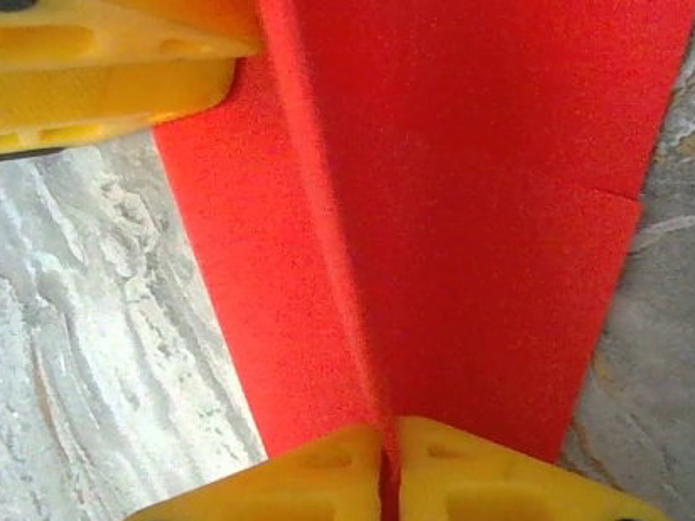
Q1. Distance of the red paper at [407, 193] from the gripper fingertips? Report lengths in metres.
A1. about 0.037 m

